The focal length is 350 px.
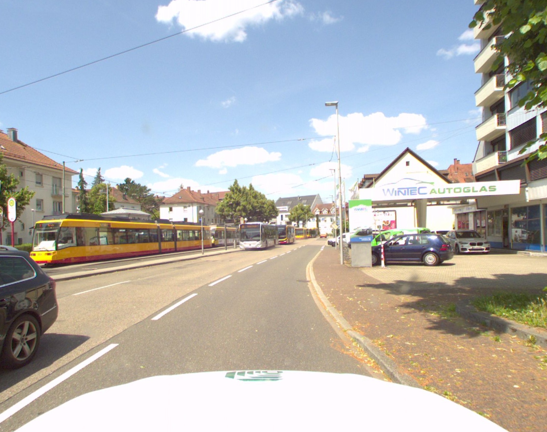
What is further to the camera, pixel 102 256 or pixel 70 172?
pixel 70 172

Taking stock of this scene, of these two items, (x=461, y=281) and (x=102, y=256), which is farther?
(x=102, y=256)

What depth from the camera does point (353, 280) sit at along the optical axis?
12117 mm

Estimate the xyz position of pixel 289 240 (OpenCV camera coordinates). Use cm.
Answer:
(239, 423, 5956)

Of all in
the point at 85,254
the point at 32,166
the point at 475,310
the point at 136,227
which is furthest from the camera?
the point at 32,166

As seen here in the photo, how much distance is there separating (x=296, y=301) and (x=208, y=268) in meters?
9.42

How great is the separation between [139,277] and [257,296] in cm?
674

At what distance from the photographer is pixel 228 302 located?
831 cm

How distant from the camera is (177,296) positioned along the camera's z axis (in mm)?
9146

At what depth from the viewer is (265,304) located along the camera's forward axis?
809 centimetres

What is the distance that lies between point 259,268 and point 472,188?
1403cm

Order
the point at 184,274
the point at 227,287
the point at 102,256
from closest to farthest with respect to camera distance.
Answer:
1. the point at 227,287
2. the point at 184,274
3. the point at 102,256

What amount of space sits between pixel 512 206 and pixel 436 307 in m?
22.5

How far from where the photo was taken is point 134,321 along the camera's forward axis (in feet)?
20.9

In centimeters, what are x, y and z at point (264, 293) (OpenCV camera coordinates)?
(-28, 210, 955)

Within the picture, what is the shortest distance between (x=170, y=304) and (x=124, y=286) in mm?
3705

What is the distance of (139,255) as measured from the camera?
28.9m

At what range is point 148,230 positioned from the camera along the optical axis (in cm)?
3092

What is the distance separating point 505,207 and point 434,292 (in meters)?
21.4

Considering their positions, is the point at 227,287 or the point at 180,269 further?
the point at 180,269

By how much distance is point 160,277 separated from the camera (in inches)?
533

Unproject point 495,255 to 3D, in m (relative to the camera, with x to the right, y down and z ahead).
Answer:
(13.38, 2.46, 22.47)

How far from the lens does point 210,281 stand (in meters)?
12.2
